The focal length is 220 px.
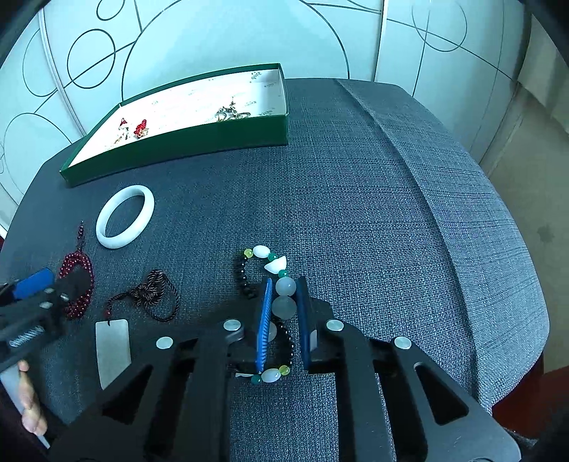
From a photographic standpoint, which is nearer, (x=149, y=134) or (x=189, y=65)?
(x=149, y=134)

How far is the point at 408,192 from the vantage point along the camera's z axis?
171mm

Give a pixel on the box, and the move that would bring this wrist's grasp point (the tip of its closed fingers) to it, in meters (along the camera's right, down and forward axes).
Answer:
[178, 142], offset (-0.108, -0.125, 0.060)

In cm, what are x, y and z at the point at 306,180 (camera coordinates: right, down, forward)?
(1.8, -4.1, 17.9)

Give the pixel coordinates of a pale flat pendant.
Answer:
[112, 350]

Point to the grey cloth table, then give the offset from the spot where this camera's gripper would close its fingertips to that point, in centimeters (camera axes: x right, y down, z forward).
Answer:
(391,213), offset (8.4, -5.0, 3.0)

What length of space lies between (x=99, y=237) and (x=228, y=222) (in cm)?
12.6

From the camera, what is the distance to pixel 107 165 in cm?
19.4

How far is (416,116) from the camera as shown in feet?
0.843

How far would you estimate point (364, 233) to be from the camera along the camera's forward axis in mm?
150

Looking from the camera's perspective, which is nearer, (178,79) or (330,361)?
(330,361)

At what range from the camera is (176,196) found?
177mm

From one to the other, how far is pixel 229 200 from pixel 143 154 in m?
0.127

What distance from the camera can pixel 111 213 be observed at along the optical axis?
171 mm

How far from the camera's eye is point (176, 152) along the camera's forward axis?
0.200 m

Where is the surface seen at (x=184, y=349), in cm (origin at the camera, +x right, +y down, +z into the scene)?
(-3.5, 4.2, 6.3)

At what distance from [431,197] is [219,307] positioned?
0.647 feet

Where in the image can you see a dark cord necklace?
(149, 295)

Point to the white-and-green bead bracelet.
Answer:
(261, 251)

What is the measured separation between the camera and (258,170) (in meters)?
0.188

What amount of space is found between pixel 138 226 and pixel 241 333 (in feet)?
0.452

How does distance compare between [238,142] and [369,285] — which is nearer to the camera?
[369,285]
